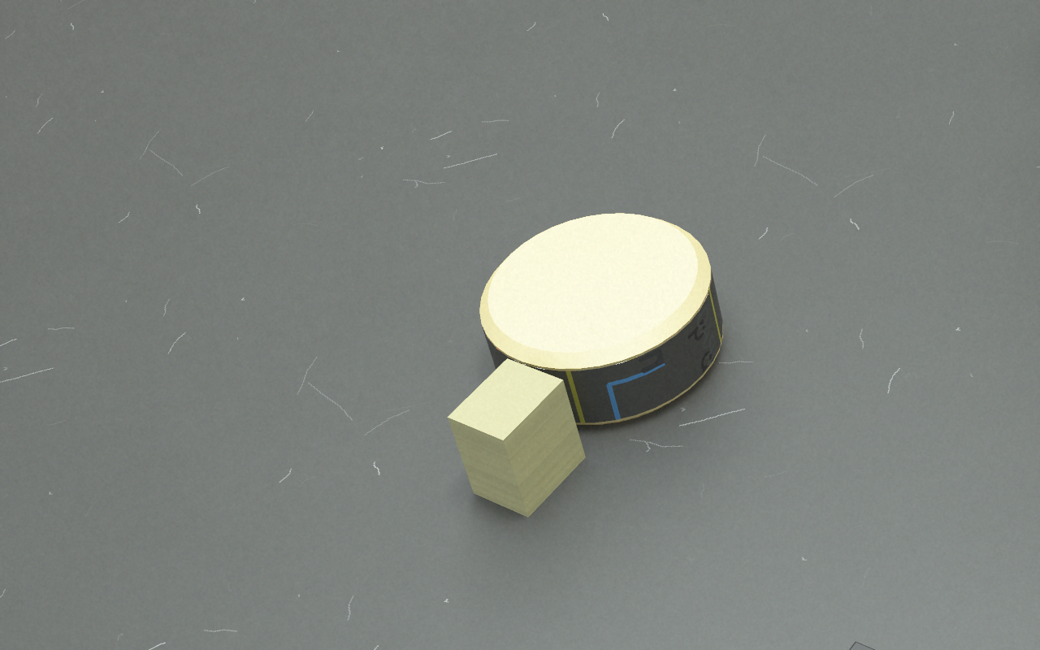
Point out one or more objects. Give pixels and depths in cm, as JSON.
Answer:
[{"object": "can", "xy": [608, 313], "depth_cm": 72.2}]

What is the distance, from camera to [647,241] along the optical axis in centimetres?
74.8

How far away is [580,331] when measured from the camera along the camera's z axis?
0.72 m

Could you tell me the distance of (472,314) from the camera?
0.80 metres

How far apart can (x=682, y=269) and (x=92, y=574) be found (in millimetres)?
237

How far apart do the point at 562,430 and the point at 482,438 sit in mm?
31

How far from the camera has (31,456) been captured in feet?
2.60

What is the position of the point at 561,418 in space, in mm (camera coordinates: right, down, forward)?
(14, 32, 703)

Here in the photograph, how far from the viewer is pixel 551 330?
0.72 meters

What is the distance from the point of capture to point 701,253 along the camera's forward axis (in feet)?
2.42

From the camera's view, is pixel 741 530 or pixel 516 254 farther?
pixel 516 254

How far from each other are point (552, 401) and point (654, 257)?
0.08m

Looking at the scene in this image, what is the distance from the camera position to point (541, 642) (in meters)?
0.66

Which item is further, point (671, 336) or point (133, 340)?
point (133, 340)

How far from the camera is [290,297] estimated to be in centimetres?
83.1

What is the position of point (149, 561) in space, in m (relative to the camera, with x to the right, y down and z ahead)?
(-0.132, 0.084, 0.732)

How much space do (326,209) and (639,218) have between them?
170 millimetres

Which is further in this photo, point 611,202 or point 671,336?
point 611,202
